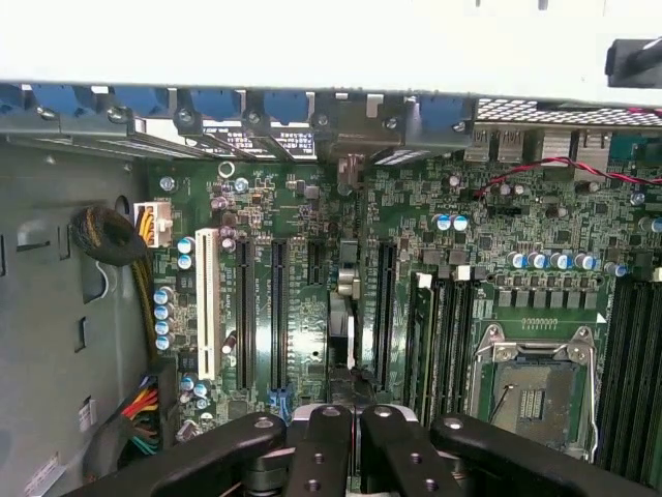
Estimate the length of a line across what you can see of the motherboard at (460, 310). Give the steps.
True span ≈ 30.0 cm
Opposite edges: (155, 285), (654, 326)
Span in pixels = √((654 − 155)² + (326 − 285)²) = 501 px
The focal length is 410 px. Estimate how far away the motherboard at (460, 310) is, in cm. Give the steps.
Distance = focal length × true span / span in pixels = 410 × 30.0 / 501 = 24.6 cm
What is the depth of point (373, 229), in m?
0.23
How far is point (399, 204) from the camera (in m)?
0.23
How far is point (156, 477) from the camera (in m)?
0.08
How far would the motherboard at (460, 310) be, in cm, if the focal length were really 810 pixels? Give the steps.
Distance = focal length × true span / span in pixels = 810 × 30.0 / 501 = 48.5 cm
